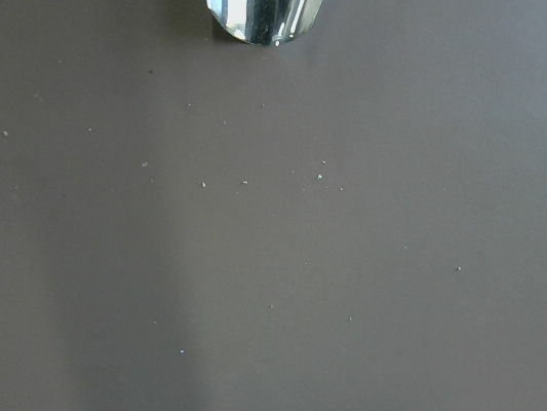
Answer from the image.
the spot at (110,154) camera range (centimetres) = 32.5
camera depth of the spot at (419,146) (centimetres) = 33.6
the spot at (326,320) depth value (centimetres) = 35.0
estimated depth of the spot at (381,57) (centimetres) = 32.6
